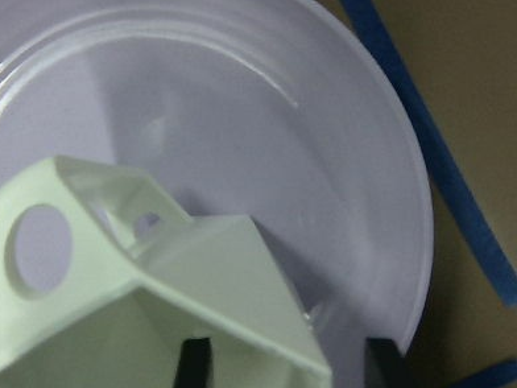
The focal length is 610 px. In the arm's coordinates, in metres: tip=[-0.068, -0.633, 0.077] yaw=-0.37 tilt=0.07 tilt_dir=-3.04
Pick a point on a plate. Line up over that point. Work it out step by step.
Plate: pixel (174, 61)
Going straight down, the gripper lands at: (294, 367)
Error right in the image: about -0.043 m
Error up in the image: about 0.081 m
Image right, in the arm's axes = (cos(yaw), sin(yaw)) = (cos(-0.37), sin(-0.37)) = (0.932, -0.362)
Image up, in the arm's axes = (-sin(yaw), cos(yaw)) = (0.362, 0.932)
Move = error right * image right + error up * image up = -0.043 * (0.932, -0.362) + 0.081 * (0.362, 0.932) = (-0.011, 0.091) m
Target = tip + move = (-0.068, -0.633) + (-0.011, 0.091) = (-0.079, -0.542) m
Distance to move = sqrt((-0.011)^2 + 0.091^2) = 0.092 m
Lined up before moving (within 0.02 m)? 0.092 >= 0.02, so no
